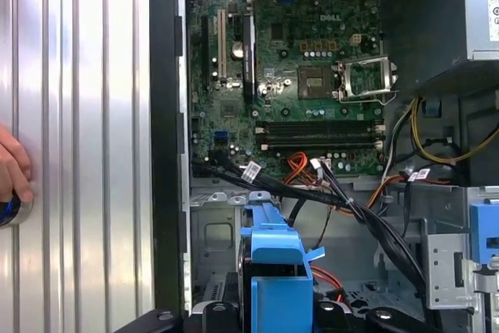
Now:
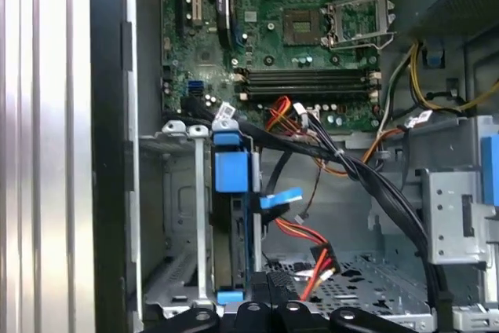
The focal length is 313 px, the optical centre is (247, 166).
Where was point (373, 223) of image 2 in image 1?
[378, 260]
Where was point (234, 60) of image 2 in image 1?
[254, 112]
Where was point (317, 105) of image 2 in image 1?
[329, 154]
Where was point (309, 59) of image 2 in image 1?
[321, 111]
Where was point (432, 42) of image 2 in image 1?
[431, 95]
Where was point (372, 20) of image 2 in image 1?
[377, 76]
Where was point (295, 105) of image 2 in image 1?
[311, 161]
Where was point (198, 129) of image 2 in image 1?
[236, 199]
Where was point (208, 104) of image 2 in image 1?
[232, 152]
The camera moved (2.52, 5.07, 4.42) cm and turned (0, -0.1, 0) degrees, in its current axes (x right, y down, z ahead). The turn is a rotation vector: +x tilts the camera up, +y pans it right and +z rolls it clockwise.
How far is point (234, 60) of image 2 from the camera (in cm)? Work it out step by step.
In image 1: (254, 112)
Lens distortion: small
Without the rotation = (254, 112) rotated by (0, 0.1, 0) degrees = (255, 112)
Parallax in y = 112 − 60 = 52 px
Pixels from centre = 112 − 166 = -54 px
Depth = (focal length × move down − pixels from centre × move ahead) ÷ parallax = (313 × 5.07 − (-54) × 4.42) ÷ 52 = (1586.91 − (-238.68)) ÷ 52 = 1825.59 ÷ 52 = 35.1 cm
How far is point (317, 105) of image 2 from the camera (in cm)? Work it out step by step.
In image 1: (329, 154)
Lens distortion: small
Without the rotation = (329, 154) rotated by (0, 0.1, 0) degrees = (330, 154)
Parallax in y = 154 − 105 = 49 px
Pixels from centre = 154 − 166 = -12 px
Depth = (focal length × move down − pixels from centre × move ahead) ÷ parallax = (313 × 5.07 − (-12) × 4.42) ÷ 49 = (1586.91 − (-53.04)) ÷ 49 = 1639.95 ÷ 49 = 33.5 cm
